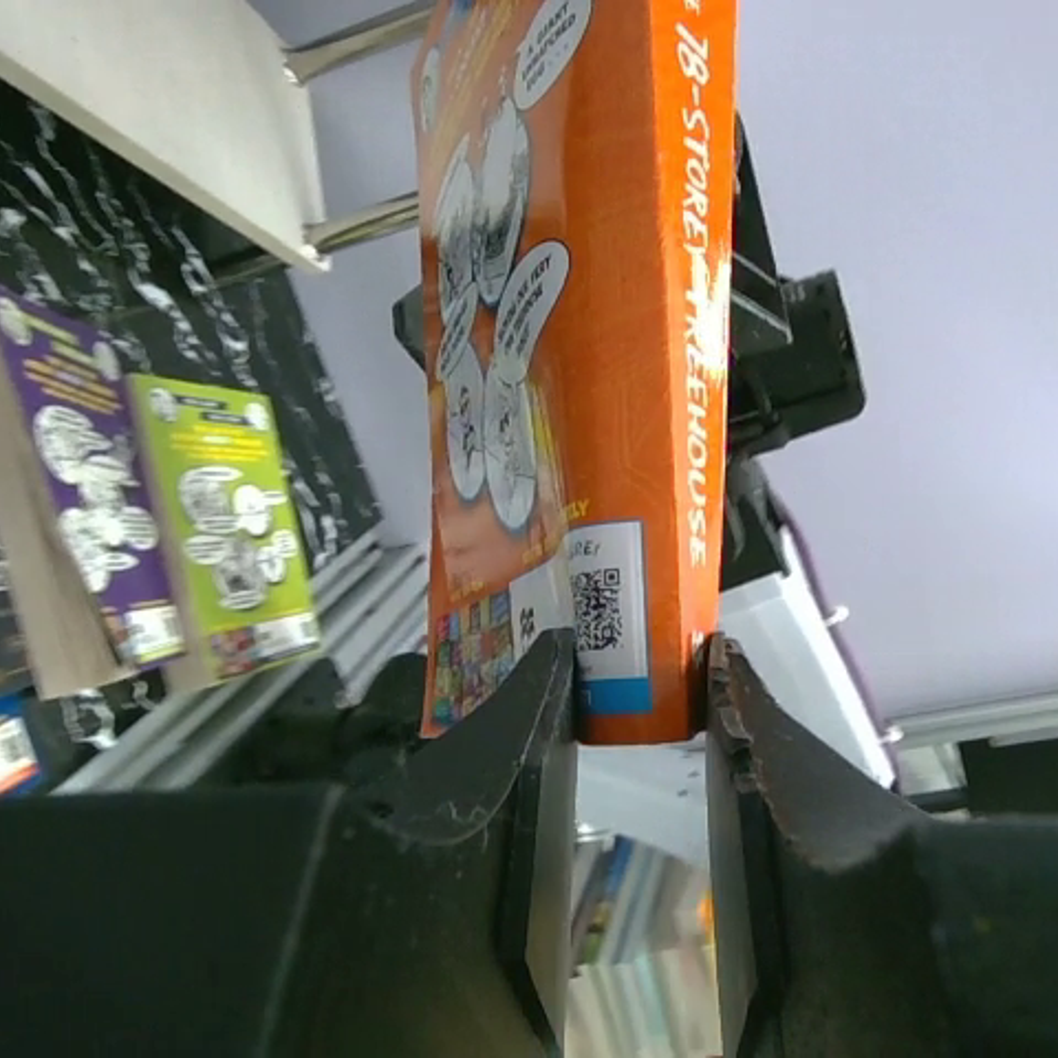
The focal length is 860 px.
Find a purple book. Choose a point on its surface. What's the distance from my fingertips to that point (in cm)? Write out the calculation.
Where the fingertips would meet: at (644, 648), depth ≈ 14.9 cm
Purple book: at (62, 362), depth ≈ 44.5 cm
Ahead = object depth − fingertip depth = 44.5 − 14.9 = 29.6 cm
Right of the fingertips ≈ -30.9 cm
Down from the fingertips ≈ -11.1 cm
Distance = √(ahead² + right² + down²) = √(29.6² + (-30.9)² + (-11.1)²) = 44.2 cm
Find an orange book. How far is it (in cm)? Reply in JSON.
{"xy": [576, 120], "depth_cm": 13.8}
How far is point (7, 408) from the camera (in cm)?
39.0
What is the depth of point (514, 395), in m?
0.156
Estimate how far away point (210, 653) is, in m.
0.526
